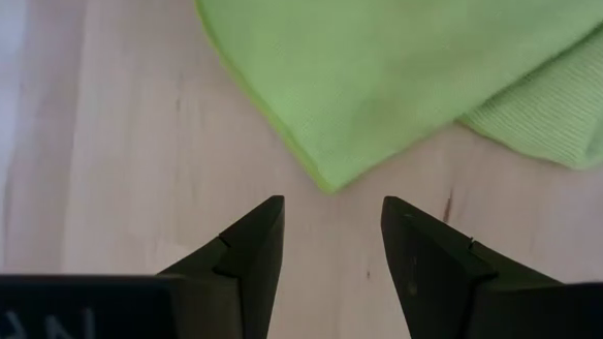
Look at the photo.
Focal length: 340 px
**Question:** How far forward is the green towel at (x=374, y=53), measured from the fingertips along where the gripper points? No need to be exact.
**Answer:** 10 cm

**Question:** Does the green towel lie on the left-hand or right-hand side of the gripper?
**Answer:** Right

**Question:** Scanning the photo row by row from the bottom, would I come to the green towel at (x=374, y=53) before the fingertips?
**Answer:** No

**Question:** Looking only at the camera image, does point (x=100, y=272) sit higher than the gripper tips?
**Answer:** No

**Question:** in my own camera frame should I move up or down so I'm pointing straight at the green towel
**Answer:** Up

